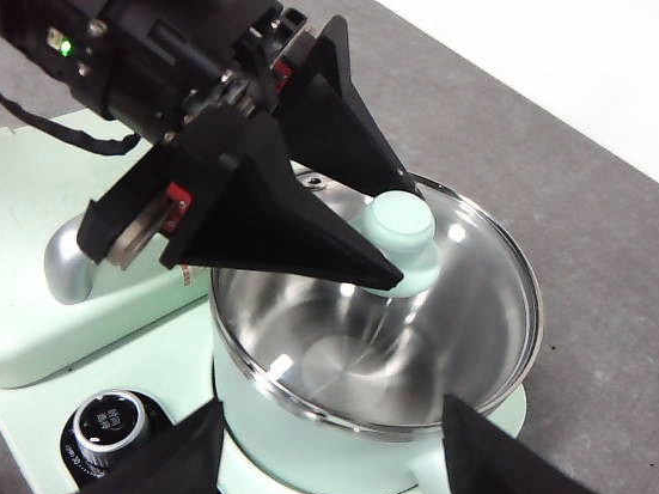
What's the sideways correction so the jaws line up with the small steamer @ (300, 449)? Give it in cm. Use signs: + is right.
-1.5
In the picture from the camera on the wrist, what's the up/down difference between the small steamer @ (300, 449) and the gripper's direction line? Give it in cm. Use signs: + is down.
8.3
find the forward offset of the small steamer @ (300, 449) from the fingertips along the gripper's axis
Give it in cm.
9.4
